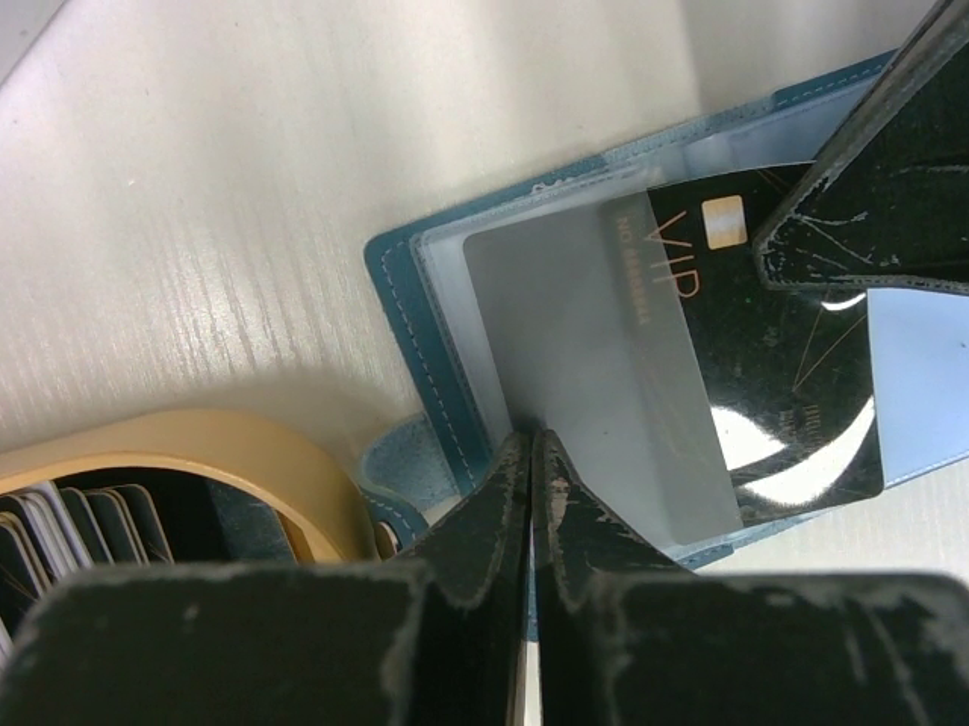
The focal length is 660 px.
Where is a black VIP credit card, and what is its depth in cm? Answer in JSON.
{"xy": [782, 341], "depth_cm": 15.3}
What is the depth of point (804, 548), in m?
0.17
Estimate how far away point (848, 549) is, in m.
0.17
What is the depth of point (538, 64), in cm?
14.4
